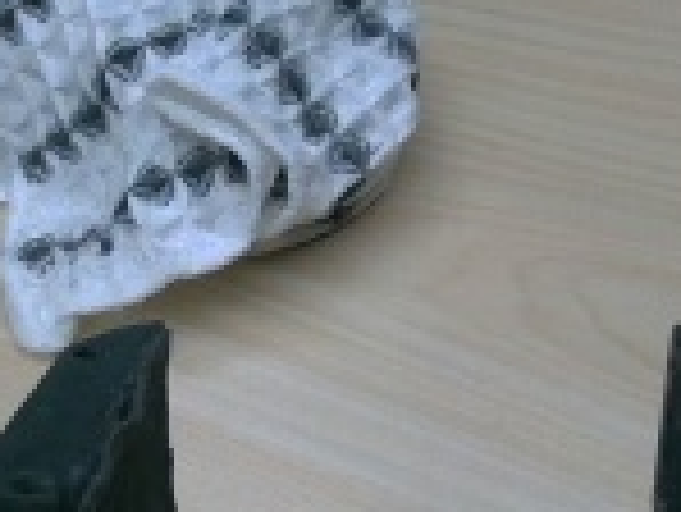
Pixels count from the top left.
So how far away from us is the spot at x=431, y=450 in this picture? 7.2 in.
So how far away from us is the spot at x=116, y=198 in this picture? 8.8 in.
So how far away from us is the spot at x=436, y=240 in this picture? 9.1 in.
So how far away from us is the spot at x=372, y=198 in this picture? 9.1 in.
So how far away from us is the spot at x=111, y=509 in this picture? 2.9 in.
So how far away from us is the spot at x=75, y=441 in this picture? 2.9 in.
